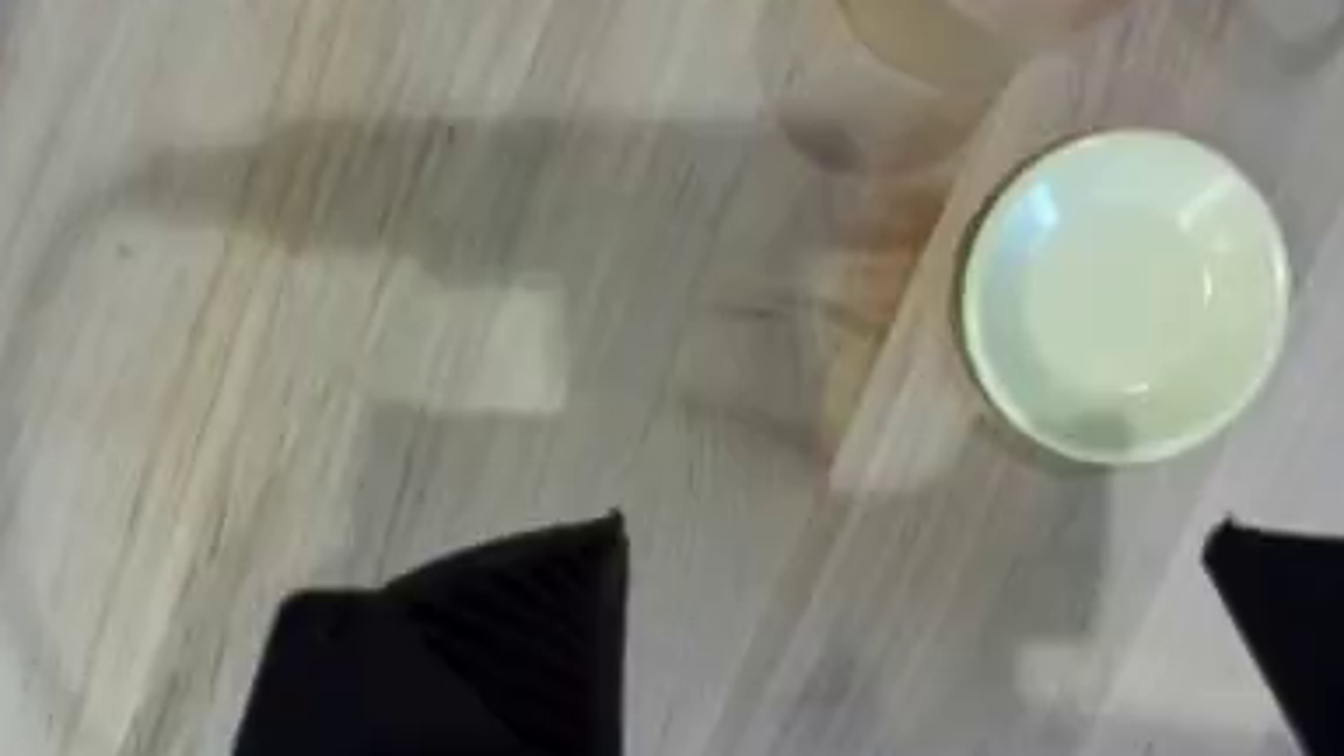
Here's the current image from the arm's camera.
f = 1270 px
**Jaw opening for the pale yellow plate (mm)?**
roughly 79 mm

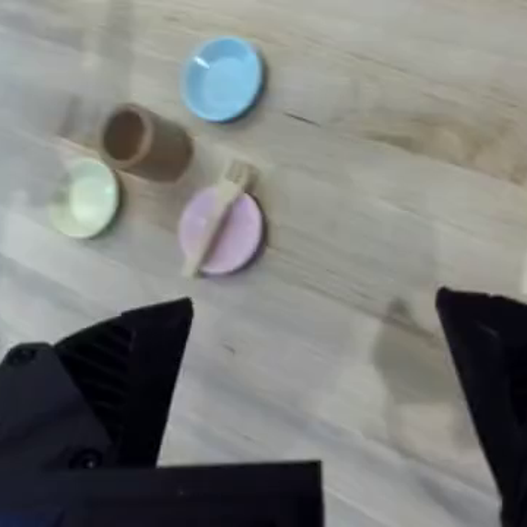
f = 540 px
**Jaw opening for the tan cup (mm)?**
roughly 78 mm

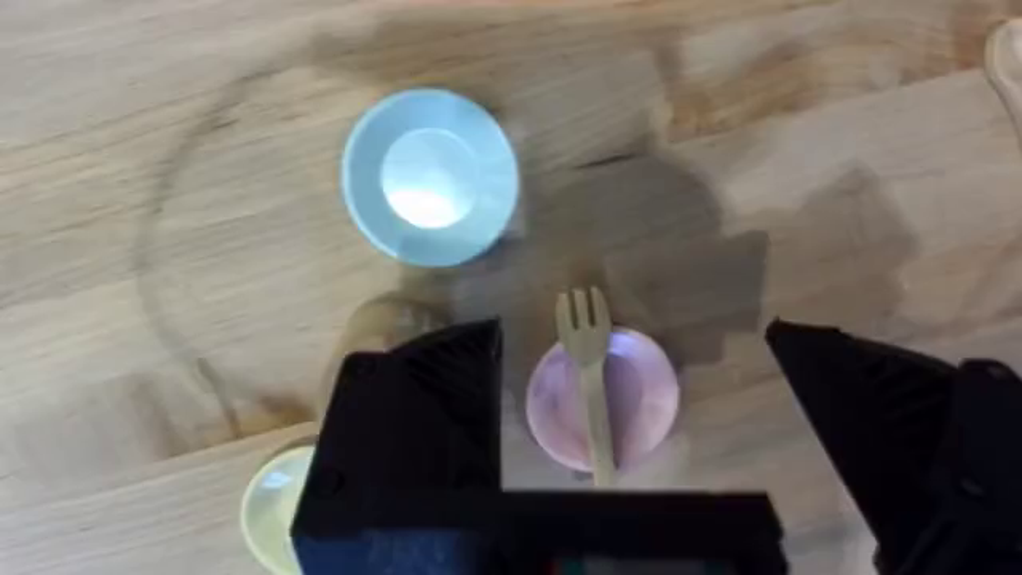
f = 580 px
**Jaw opening for the light blue plate seen at (427,162) (mm)?**
roughly 78 mm

